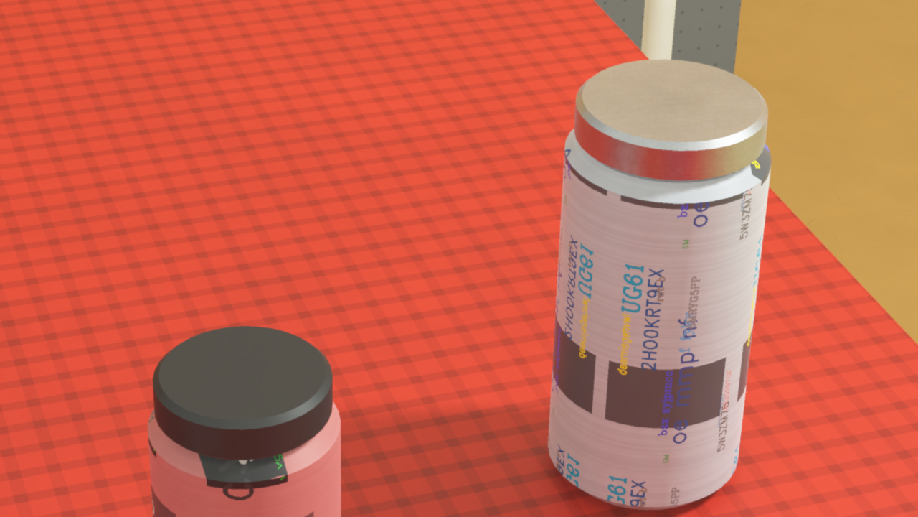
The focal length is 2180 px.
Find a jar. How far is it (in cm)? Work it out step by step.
Location: (657, 281)
Endpoints: (557, 278), (756, 290)
Span in pixels = sqrt((756 - 557)^2 + (290 - 278)^2) = 199 px
True span ≈ 6.8 cm
Distance from the camera = focal length * true span / span in pixels = 2180 * 6.8 / 199 = 74.5 cm
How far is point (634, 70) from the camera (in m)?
0.747
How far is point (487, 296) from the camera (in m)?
0.902
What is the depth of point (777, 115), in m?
2.361
